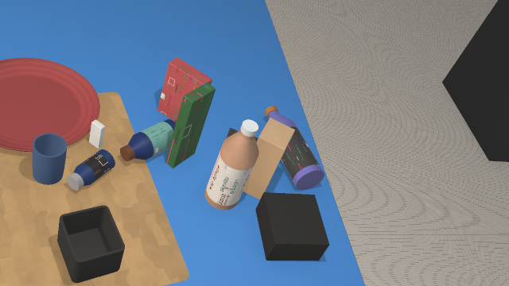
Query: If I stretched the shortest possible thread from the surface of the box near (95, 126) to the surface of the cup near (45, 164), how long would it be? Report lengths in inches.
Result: 3
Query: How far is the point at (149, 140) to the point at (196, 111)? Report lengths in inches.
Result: 5
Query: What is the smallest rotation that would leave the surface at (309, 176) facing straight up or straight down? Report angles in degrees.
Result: 89
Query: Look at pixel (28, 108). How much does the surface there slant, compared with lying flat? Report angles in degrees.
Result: 0
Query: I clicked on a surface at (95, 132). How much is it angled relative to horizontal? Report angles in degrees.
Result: 90
